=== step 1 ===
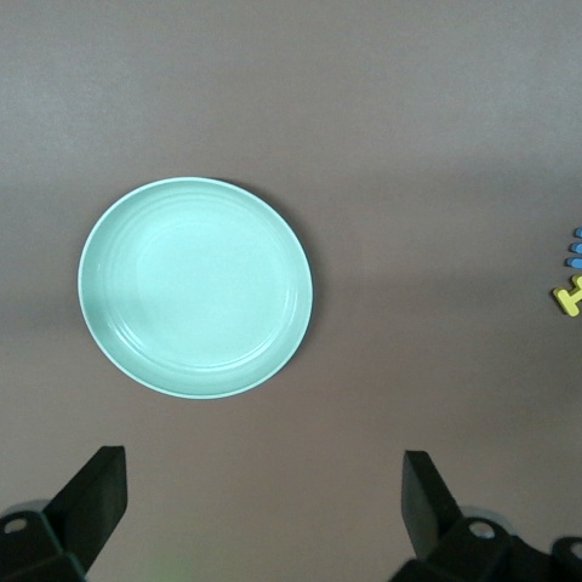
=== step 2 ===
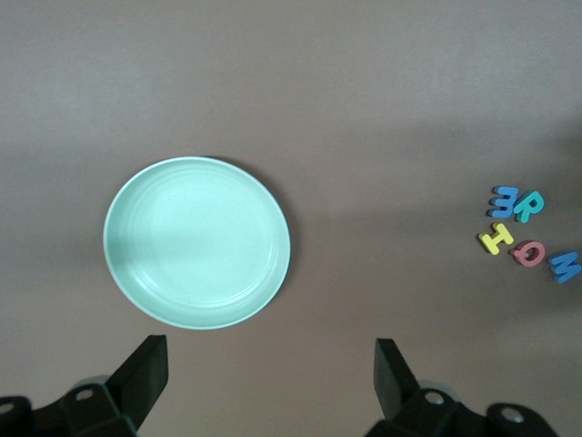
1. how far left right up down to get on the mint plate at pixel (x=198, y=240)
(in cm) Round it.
Jog 10 centimetres to the left and 2 centimetres up.
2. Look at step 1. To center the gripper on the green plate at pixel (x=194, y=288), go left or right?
It's left for the green plate at pixel (x=194, y=288).
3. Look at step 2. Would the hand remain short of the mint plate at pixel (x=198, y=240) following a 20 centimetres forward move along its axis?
yes
